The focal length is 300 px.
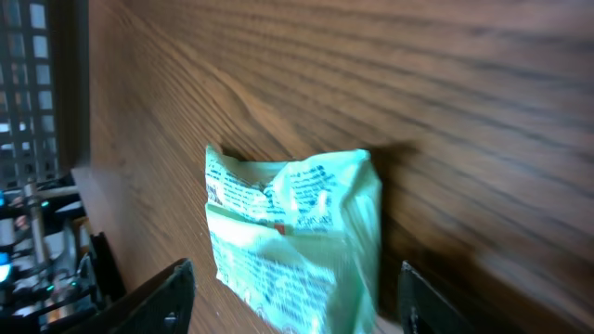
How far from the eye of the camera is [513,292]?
0.08 meters

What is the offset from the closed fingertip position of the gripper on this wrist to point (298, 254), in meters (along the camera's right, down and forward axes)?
(0.002, -0.003, 0.012)

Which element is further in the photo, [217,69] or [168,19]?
[168,19]

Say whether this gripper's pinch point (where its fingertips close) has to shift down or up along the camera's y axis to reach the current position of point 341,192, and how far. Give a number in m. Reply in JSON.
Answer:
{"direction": "up", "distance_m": 0.026}

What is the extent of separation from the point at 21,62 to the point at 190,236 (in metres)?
0.34

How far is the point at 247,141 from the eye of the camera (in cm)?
16.8

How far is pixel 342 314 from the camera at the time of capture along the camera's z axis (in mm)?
97

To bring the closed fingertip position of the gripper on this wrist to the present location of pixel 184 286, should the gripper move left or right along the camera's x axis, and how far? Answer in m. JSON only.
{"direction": "left", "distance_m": 0.032}

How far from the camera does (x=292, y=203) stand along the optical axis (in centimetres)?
11.0

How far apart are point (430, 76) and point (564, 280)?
0.07 meters

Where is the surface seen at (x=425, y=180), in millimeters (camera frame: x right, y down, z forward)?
(43, 5, 99)

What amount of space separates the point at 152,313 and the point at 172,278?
0.034 feet

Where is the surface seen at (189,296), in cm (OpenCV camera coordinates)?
(-3.3, 4.1, 9.3)

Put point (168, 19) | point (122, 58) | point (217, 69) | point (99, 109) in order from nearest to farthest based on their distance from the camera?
1. point (217, 69)
2. point (168, 19)
3. point (122, 58)
4. point (99, 109)

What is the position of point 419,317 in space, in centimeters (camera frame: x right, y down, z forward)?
(3.4, 4.1, 8.1)

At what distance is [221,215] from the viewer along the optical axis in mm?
144

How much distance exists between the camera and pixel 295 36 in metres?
0.13

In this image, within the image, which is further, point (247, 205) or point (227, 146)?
point (227, 146)

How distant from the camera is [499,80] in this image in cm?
8.1

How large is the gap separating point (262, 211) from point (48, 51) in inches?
17.12

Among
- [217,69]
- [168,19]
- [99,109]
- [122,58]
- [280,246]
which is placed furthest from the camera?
[99,109]

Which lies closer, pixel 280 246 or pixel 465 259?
pixel 465 259

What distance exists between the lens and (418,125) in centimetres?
9.8

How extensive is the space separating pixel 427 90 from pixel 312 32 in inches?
2.22

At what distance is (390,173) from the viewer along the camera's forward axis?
0.352 feet

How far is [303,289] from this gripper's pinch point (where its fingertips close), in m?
0.01

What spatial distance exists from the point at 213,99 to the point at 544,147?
165 mm
